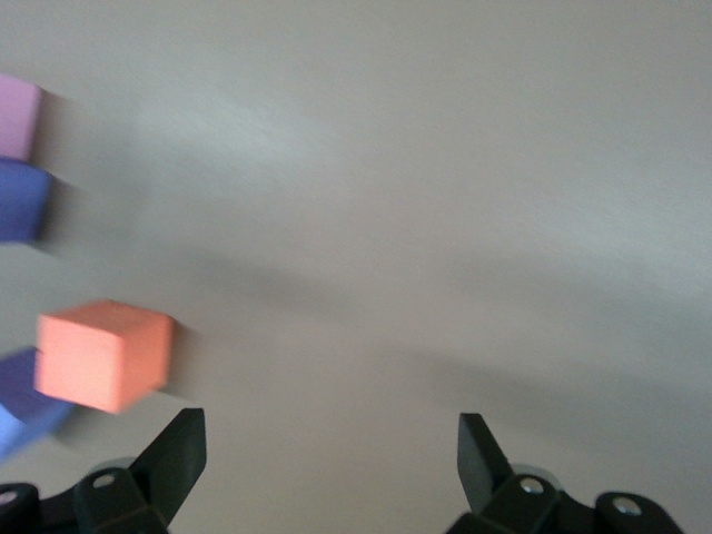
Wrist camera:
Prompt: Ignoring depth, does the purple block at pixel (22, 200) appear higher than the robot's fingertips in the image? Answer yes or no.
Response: Yes

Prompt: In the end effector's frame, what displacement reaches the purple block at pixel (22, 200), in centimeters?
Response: 25.8 to the left / 10.3 up / 18.5 forward

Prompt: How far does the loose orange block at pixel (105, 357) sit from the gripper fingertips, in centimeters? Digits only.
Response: 21.7

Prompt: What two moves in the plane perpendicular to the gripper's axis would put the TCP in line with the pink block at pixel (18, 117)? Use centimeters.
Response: 25.8 to the left / 16.8 up

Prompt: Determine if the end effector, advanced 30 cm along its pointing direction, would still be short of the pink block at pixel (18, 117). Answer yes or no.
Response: No

